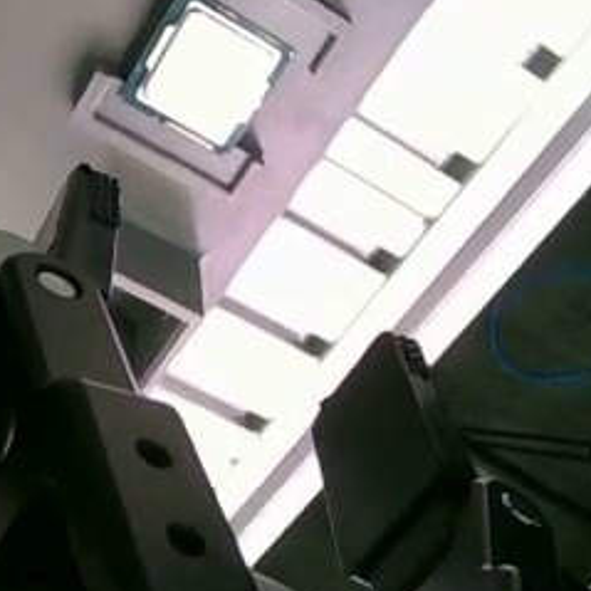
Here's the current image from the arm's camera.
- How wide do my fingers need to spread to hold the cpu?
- roughly 3.7 cm
